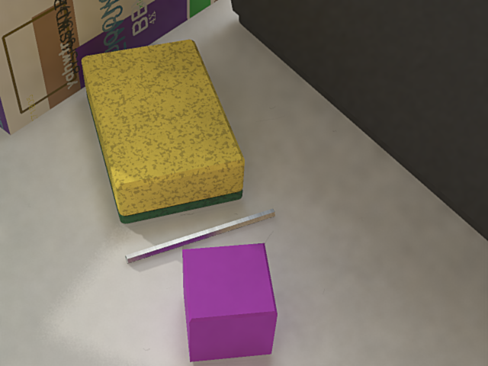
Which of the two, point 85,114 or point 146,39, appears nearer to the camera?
point 85,114

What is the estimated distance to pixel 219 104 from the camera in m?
0.41

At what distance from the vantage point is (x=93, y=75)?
16.61 inches

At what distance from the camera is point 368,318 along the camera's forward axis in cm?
36.6

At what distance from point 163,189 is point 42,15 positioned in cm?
11.3

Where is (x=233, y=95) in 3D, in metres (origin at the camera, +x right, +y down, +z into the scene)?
(-0.006, -0.053, 0.462)

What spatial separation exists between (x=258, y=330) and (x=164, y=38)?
233mm

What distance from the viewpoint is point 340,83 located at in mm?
433

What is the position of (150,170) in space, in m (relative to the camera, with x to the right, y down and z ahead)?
(-0.046, -0.006, 0.379)

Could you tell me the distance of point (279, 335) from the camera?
1.173 ft

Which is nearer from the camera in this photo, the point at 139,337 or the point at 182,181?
the point at 139,337

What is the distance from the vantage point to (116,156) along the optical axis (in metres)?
0.38

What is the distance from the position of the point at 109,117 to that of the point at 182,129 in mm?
39

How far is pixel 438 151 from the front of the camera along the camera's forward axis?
385 mm

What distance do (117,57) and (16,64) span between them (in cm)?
5.7

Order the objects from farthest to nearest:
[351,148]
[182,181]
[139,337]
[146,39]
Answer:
[146,39] → [351,148] → [182,181] → [139,337]

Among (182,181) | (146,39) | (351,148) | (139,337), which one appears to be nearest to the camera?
(139,337)

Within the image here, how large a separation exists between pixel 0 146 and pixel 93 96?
6.2 centimetres

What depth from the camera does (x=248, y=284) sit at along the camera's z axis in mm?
331

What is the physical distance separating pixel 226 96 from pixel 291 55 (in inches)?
1.86

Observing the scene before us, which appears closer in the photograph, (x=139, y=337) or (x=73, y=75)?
(x=139, y=337)

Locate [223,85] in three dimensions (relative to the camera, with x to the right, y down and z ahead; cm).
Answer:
(-1.3, -5.9, 46.7)

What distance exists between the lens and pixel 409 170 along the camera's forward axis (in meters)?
0.42
